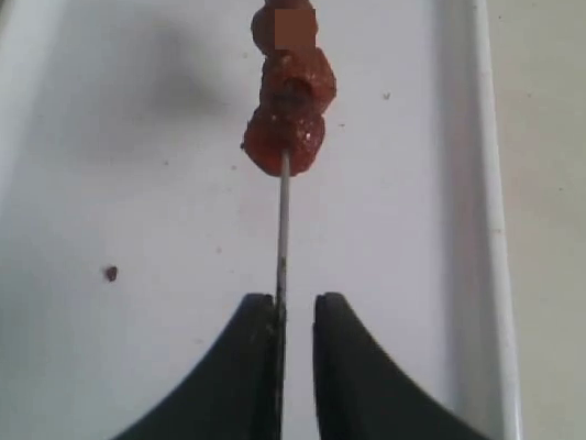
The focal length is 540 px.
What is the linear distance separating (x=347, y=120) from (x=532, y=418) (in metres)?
0.122

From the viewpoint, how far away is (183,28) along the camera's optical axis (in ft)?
0.718

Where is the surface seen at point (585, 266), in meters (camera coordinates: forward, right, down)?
(0.203, 0.108, 0.017)

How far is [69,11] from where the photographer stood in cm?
21.6

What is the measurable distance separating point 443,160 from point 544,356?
0.078 meters

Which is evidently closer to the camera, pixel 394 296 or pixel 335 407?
pixel 335 407

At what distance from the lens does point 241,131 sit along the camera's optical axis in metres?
0.206

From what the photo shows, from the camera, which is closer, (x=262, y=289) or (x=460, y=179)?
(x=262, y=289)

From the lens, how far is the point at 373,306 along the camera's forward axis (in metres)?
0.189

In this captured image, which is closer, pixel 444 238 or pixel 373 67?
pixel 444 238

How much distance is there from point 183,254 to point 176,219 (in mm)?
13

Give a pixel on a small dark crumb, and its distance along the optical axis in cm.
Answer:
(111, 273), 18.3 cm

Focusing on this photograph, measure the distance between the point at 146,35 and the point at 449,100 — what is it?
0.126 m

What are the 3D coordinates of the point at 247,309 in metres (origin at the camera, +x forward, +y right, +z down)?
(0.107, -0.009, 0.017)

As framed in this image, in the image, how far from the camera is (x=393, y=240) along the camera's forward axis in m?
0.197

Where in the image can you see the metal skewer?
(283,226)

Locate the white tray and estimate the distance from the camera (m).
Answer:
(107, 160), 0.196 m

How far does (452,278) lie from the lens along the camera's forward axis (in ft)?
0.638

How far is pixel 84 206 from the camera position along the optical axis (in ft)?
0.621

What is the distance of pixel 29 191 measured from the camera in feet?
0.619
